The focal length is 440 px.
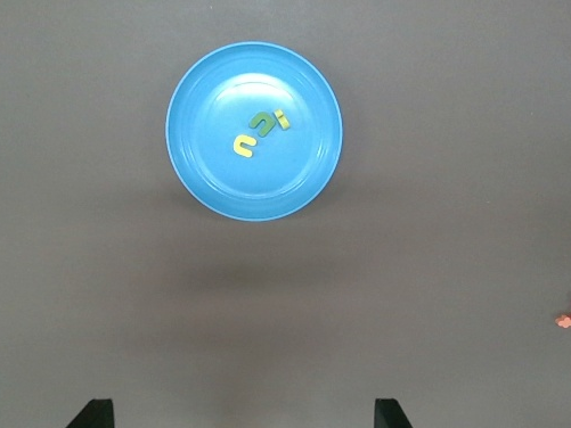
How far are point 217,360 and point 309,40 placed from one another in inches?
16.67

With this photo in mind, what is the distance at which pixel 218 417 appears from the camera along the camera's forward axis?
621 mm

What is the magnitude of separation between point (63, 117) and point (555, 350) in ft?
2.365

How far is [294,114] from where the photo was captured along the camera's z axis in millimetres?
514

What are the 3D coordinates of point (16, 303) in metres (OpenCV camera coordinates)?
(-0.352, 0.117, 0.558)

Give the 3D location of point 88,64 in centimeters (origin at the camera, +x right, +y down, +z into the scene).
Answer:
(-21.9, -16.6, 49.2)

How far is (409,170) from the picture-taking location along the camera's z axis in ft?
1.790

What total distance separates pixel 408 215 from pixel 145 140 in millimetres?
333

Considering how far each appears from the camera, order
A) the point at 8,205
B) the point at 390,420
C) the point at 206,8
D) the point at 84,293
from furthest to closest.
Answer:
the point at 84,293 → the point at 8,205 → the point at 206,8 → the point at 390,420

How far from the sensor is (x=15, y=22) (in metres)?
0.477

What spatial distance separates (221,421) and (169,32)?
0.521 meters

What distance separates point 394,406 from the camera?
0.138 metres

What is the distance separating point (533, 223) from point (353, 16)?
0.344m

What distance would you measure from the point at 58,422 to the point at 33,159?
1.248ft

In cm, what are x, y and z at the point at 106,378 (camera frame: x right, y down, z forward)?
(-25.0, 23.0, 59.5)

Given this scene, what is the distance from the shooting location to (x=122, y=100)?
0.504 m

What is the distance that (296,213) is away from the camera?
1.806 ft

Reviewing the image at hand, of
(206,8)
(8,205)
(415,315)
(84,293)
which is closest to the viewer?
(206,8)

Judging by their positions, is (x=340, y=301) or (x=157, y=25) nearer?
(x=157, y=25)

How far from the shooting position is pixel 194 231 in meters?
0.549

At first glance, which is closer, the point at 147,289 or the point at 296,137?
the point at 296,137

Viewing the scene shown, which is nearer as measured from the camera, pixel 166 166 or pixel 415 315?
pixel 166 166

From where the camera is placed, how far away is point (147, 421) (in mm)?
617
